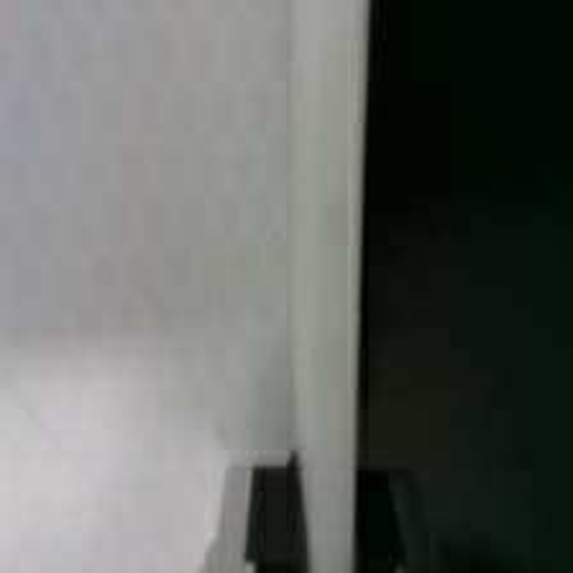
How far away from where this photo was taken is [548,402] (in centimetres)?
11.1
